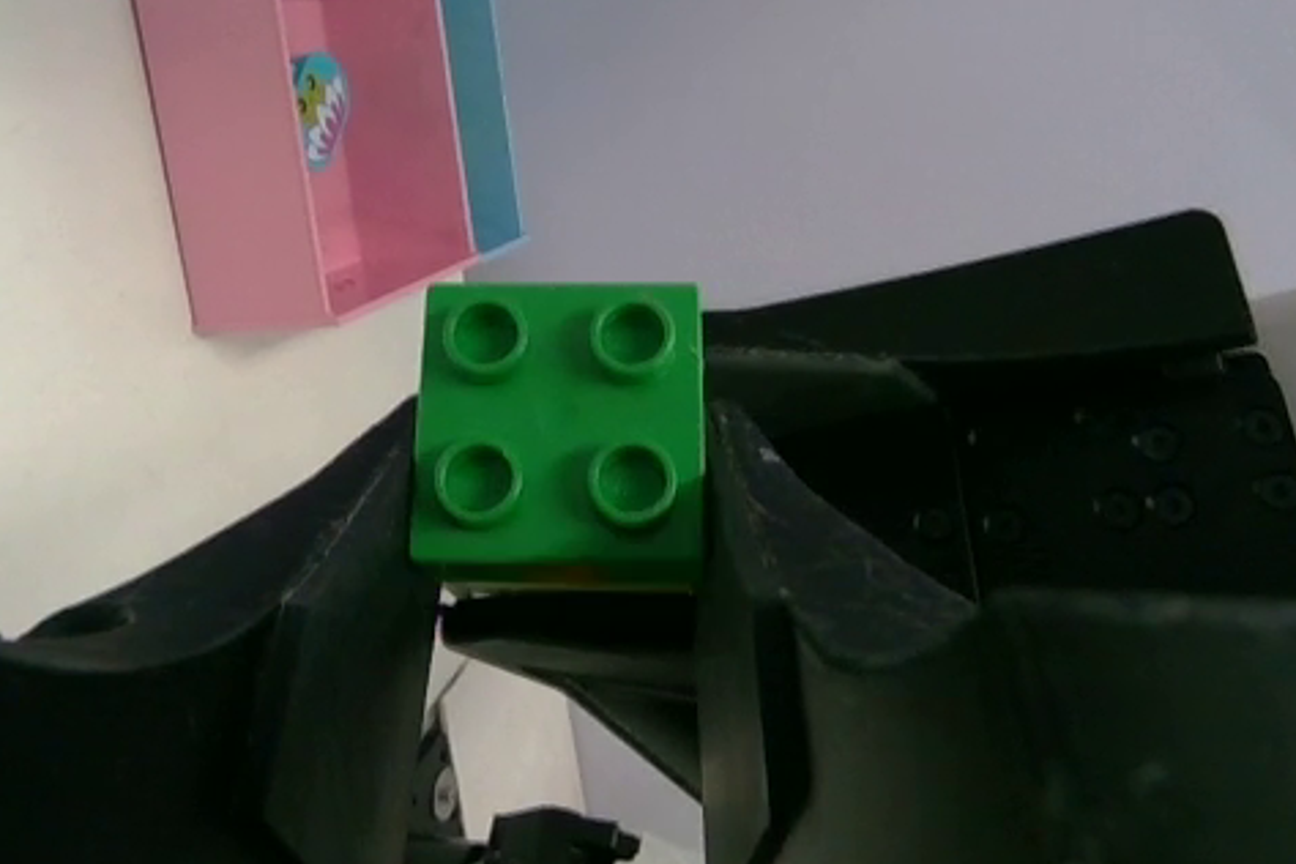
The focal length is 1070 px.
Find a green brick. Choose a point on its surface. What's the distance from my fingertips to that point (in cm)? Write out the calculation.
Where the fingertips would meet: at (559, 420), depth ≈ 14.9 cm
Green brick: at (559, 419), depth ≈ 11.3 cm
Forward = object depth - fingertip depth = 11.3 - 14.9 = -3.6 cm
Right of the fingertips ≈ 0.1 cm
Down from the fingertips ≈ -0.4 cm
Total distance = √(forward² + right² + down²) = √((-3.6)² + 0.1² + (-0.4)²) = 3.6 cm
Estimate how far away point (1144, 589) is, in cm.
16.2
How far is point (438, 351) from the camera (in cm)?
11.8
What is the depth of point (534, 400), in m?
0.114
